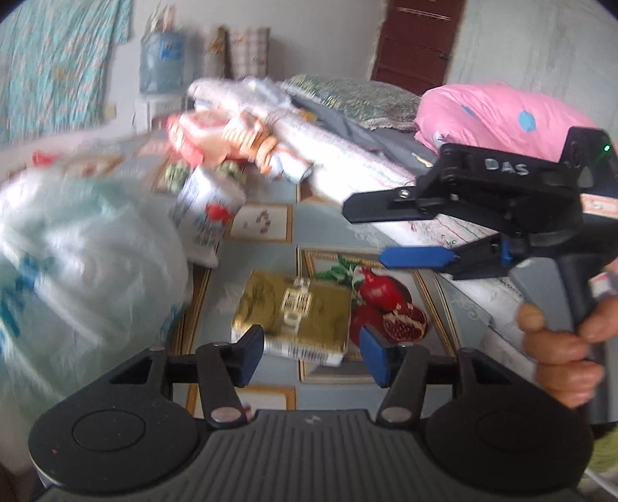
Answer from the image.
the gold tissue pack located at x=303, y=316 is the destination; in depth from the camera, the big white plastic bag located at x=93, y=262 goes farther
To reach the big white plastic bag located at x=93, y=262, the gold tissue pack located at x=303, y=316 would have to move horizontally in the image, toward the left.
